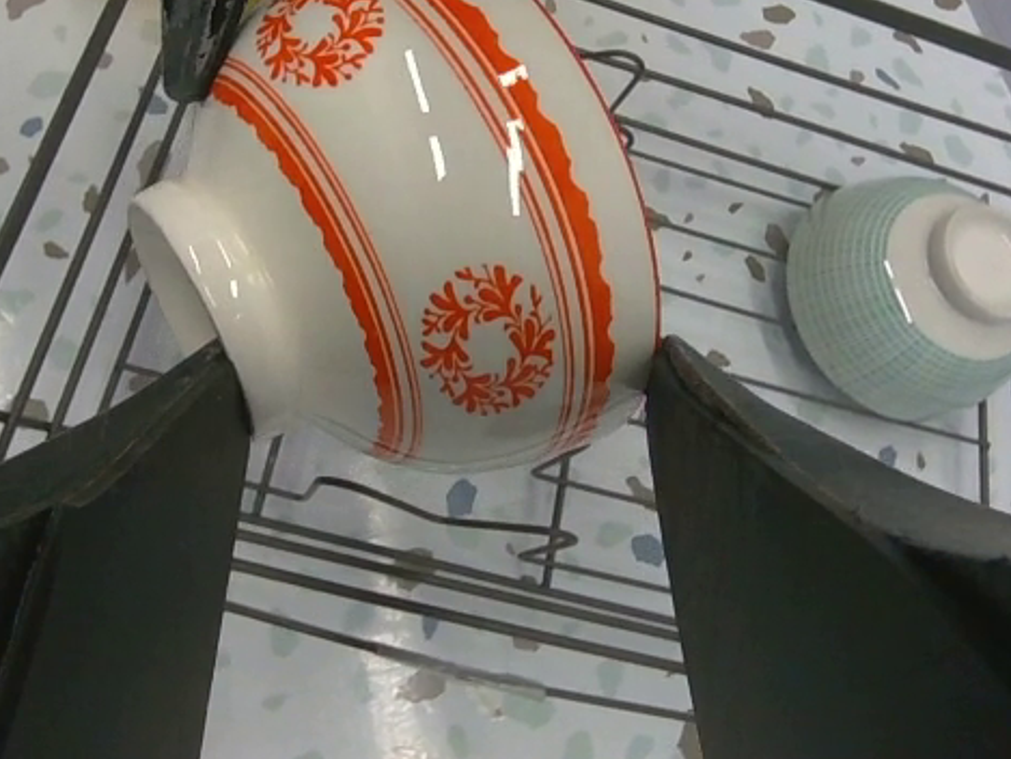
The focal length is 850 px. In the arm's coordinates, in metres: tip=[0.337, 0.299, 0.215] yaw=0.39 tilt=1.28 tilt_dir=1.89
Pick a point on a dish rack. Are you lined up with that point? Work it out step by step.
Dish rack: pixel (343, 529)
Spot straight below the gripper: (446, 358)
Gap right in the picture ≈ 0.004 m
Gap up in the picture ≈ -0.012 m
Picture right, in the arm's axes = (cos(yaw), sin(yaw)) = (cos(0.39), sin(0.39)) = (0.925, 0.380)
Picture up, in the arm's axes = (-sin(yaw), cos(yaw)) = (-0.380, 0.925)
Move = gap right × picture right + gap up × picture up = 0.004 × (0.925, 0.380) + (-0.012) × (-0.380, 0.925) = (0.008, -0.010) m
Goal = tip + move = (0.337, 0.299) + (0.008, -0.010) = (0.345, 0.289) m
Distance to move = √(0.008² + (-0.010)²) = 0.013 m
Lined up (within 0.02 m)? 0.013 < 0.02, so yes
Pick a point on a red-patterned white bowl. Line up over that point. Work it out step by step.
Red-patterned white bowl: pixel (402, 227)
Spot straight below the gripper: (446, 358)
Gap right in the picture ≈ -0.013 m
Gap up in the picture ≈ 0.010 m
Picture right, in the arm's axes = (cos(yaw), sin(yaw)) = (cos(0.39), sin(0.39)) = (0.925, 0.380)
Picture up, in the arm's axes = (-sin(yaw), cos(yaw)) = (-0.380, 0.925)
Move = gap right × picture right + gap up × picture up = -0.013 × (0.925, 0.380) + 0.010 × (-0.380, 0.925) = (-0.016, 0.004) m
Goal = tip + move = (0.337, 0.299) + (-0.016, 0.004) = (0.321, 0.303) m
Distance to move = √((-0.016)² + 0.004²) = 0.016 m
Lined up to begin with (within 0.02 m)? 0.016 < 0.02, so yes
